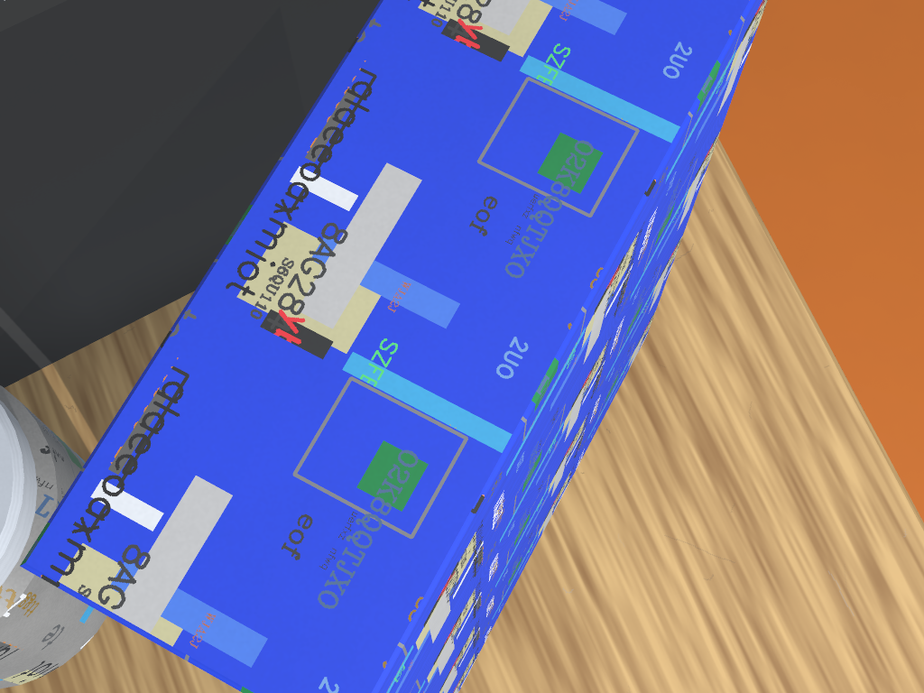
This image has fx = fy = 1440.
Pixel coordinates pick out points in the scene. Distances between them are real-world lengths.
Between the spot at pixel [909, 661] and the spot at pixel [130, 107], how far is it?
27.3 cm.
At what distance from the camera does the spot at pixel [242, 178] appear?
41.5 cm.
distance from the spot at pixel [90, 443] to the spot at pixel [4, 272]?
7.8 cm.
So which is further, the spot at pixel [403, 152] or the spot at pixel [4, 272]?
The spot at pixel [4, 272].
